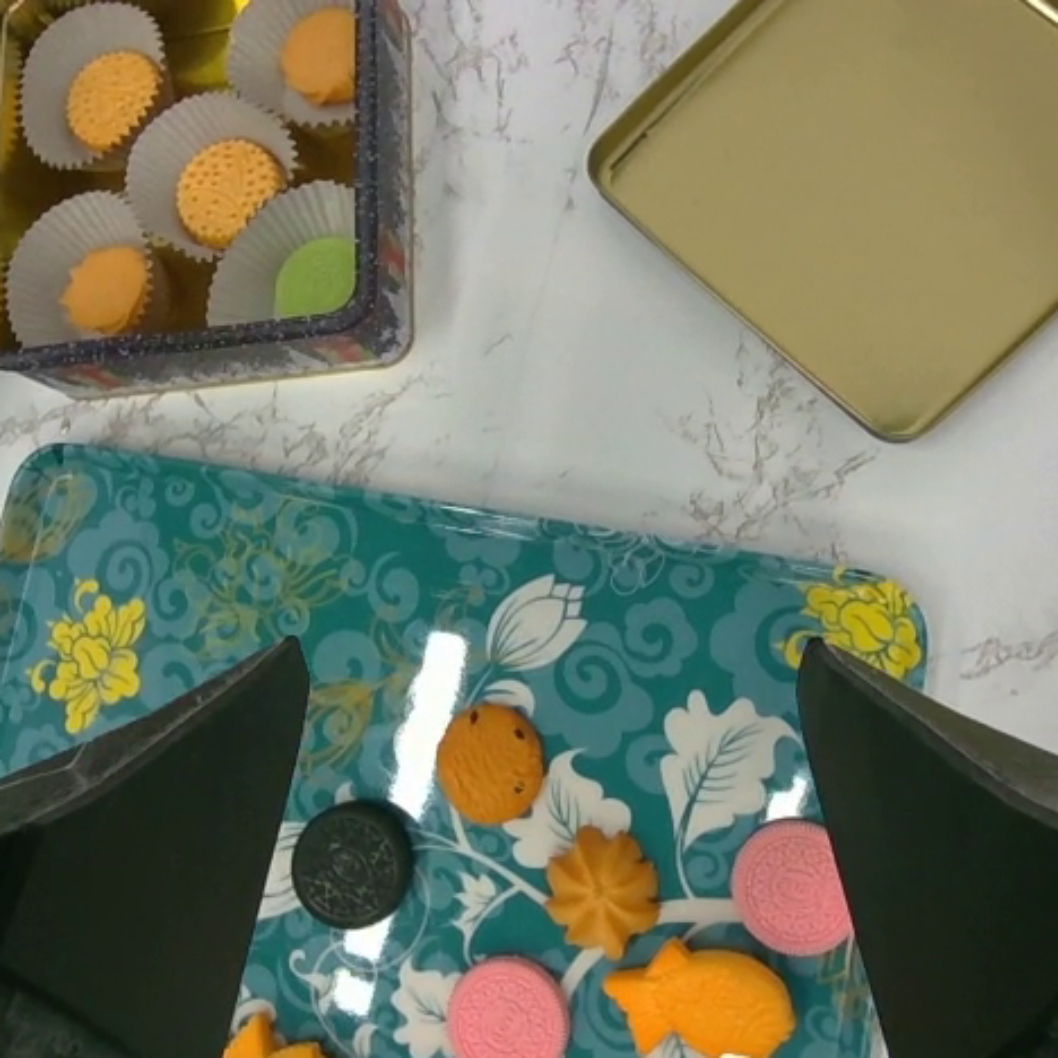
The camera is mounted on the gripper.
### For the orange round cookie, is its width over 6 centimetres?
nope

### Give me the range from the camera to the orange round cookie. A rough figure will do. Write numbers in words.
thirty-three centimetres

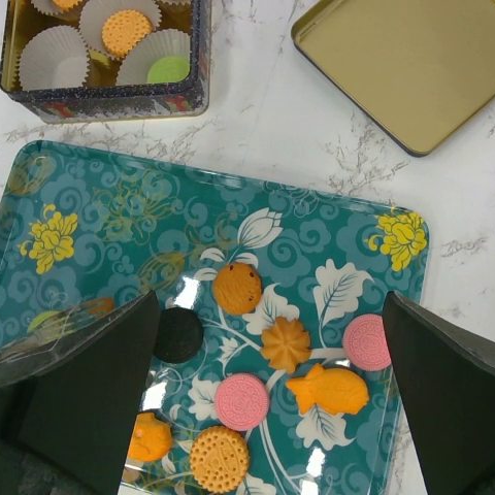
### For one of the cookies, is its width over 2 centimetres?
yep

### Give me the range from the camera to the tin. A rough figure will do. Write numbers in words.
thirty-five centimetres

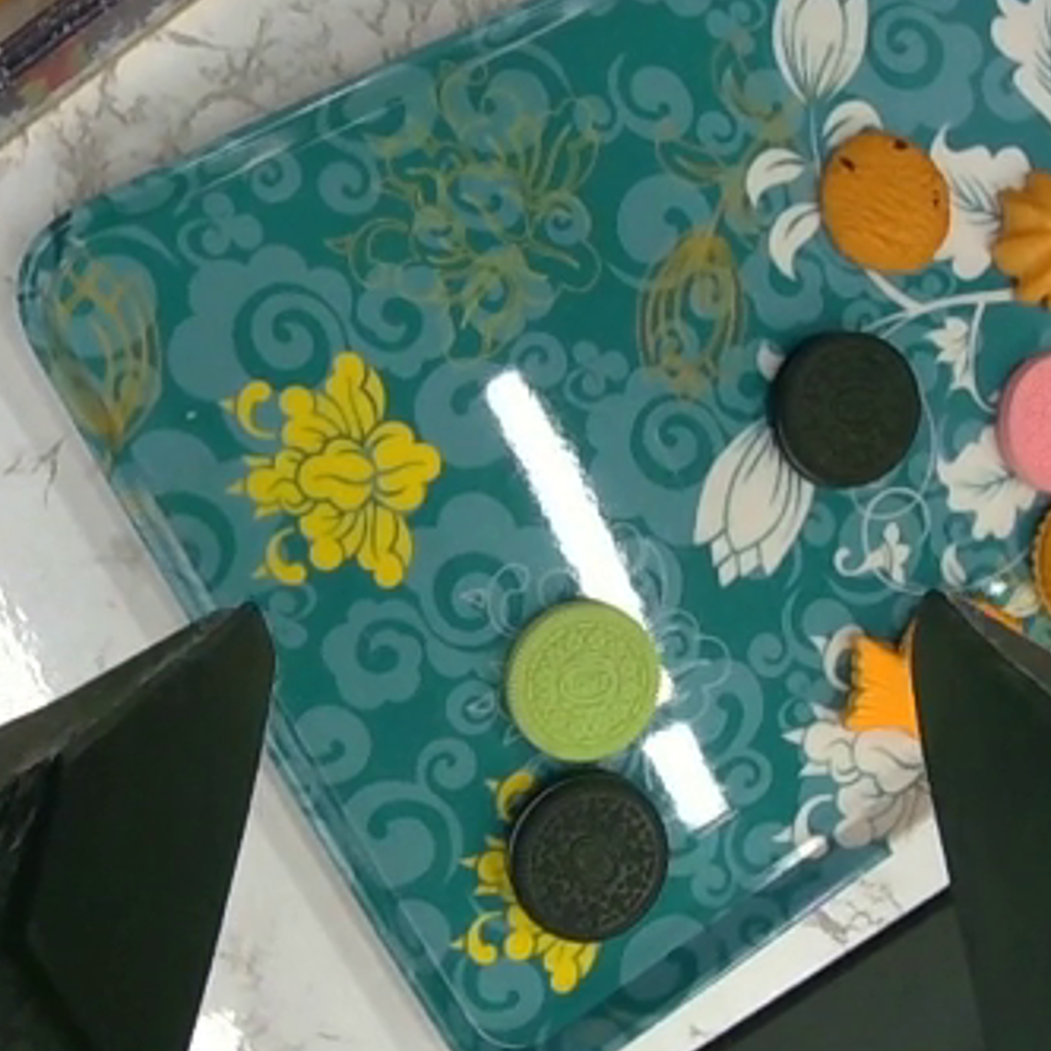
### For the green cookie located at (584, 679), is its width over 2 centimetres?
yep

### Give me the range from the camera to the green cookie located at (584, 679). A rough figure will do. Write numbers in words.
thirty-four centimetres

